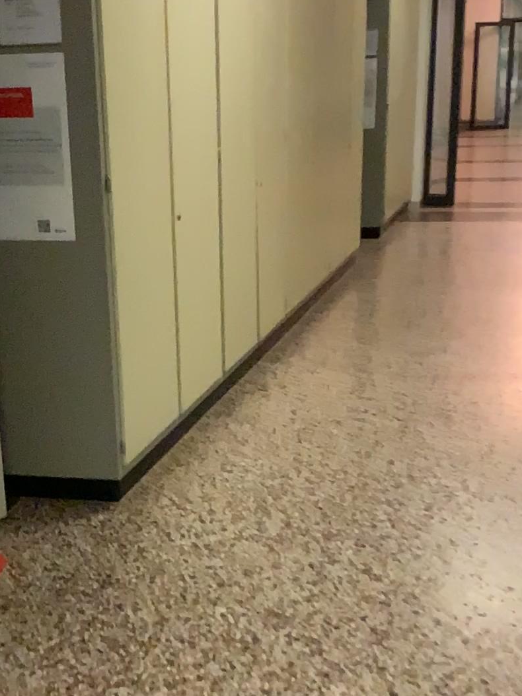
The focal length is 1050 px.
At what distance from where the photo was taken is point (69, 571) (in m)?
3.23

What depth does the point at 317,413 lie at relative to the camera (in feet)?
15.6

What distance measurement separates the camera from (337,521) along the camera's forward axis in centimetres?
362

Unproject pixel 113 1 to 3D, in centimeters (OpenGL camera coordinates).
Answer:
(-48, 113, -347)

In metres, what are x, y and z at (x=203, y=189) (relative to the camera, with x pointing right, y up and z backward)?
(-0.24, 0.66, -4.46)

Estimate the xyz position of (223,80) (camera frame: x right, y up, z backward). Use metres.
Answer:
(-0.17, 1.16, -4.65)

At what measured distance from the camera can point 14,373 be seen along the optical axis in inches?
144

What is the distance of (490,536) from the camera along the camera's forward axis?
3.50 m

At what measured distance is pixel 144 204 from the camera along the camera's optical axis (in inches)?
147

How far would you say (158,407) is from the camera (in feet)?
13.5

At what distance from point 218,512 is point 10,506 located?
0.75 meters

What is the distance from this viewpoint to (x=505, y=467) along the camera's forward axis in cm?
411

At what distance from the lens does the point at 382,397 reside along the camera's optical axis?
4.94 meters
